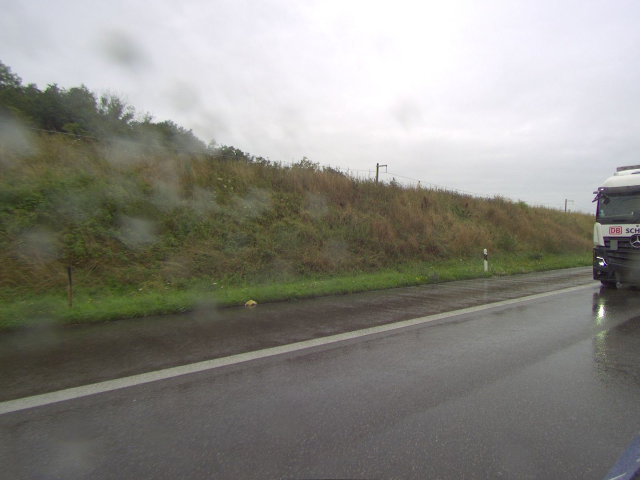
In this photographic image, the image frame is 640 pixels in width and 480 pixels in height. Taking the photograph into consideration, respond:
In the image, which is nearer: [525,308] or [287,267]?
[525,308]

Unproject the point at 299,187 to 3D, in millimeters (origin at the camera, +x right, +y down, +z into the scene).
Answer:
(-1019, -2569, 19985)

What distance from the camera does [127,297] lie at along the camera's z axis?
30.8ft

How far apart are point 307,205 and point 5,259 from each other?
11.7 metres

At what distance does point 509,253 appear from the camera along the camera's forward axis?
23.2 metres

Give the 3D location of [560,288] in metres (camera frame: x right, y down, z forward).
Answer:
(7.05, 1.38, 11.41)

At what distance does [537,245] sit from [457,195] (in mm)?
6466

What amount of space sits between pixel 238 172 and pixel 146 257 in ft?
22.8

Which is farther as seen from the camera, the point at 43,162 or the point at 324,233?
the point at 324,233

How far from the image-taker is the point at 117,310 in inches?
296

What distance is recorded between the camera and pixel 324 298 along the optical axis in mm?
10480

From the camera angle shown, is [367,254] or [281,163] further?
[281,163]

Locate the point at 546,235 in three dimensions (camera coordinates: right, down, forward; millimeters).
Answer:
(16510, -307, 28356)

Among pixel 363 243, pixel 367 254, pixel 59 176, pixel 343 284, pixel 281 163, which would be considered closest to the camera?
pixel 343 284

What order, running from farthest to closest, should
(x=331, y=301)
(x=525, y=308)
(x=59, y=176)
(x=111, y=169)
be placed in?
(x=111, y=169) → (x=59, y=176) → (x=331, y=301) → (x=525, y=308)

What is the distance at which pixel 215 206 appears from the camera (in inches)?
597

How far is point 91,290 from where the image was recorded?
987cm

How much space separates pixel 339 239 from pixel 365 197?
5.38 metres

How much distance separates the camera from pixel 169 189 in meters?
14.5

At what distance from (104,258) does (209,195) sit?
5526mm

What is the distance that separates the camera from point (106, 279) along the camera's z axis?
10.4 m

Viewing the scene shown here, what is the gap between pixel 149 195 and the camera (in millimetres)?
14317

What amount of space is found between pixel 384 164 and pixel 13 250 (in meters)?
40.9
